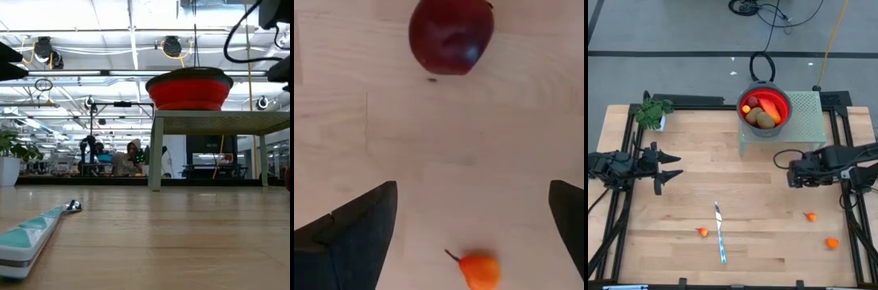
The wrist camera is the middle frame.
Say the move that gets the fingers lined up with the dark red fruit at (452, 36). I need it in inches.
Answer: 0.3 inches left and 2.5 inches up
